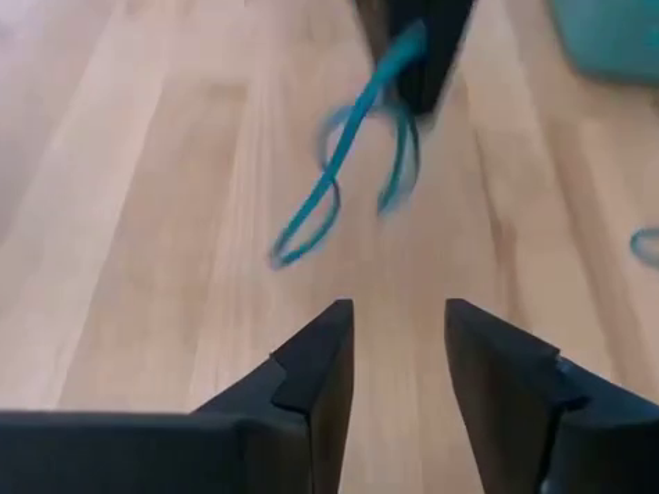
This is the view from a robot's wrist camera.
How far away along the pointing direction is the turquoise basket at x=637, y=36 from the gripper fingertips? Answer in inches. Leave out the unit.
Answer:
8.9
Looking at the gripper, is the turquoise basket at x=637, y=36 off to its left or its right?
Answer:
right
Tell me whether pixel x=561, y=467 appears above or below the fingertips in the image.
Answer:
below
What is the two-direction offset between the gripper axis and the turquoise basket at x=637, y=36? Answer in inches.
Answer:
6.8 right; 3.4 up
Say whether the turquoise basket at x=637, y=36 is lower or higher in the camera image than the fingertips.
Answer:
higher
